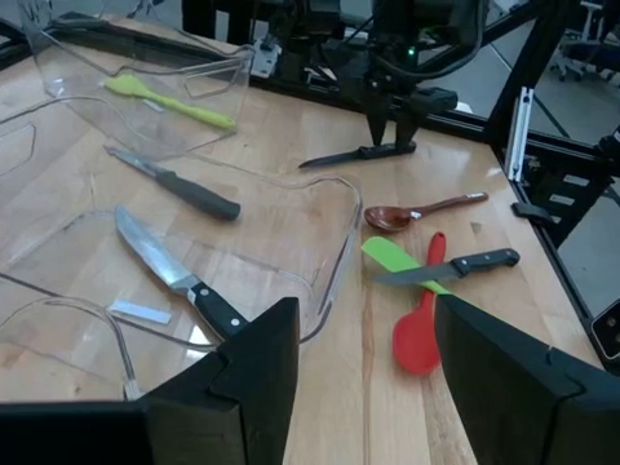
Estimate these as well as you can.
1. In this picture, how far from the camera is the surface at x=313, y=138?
Roughly 57.5cm
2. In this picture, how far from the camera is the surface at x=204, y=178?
Roughly 45.4cm
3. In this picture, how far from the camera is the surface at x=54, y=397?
Roughly 25.3cm
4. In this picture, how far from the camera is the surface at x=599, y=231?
Roughly 212.1cm
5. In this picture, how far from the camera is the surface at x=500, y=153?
Roughly 66.3cm
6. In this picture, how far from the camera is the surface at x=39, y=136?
Roughly 45.0cm
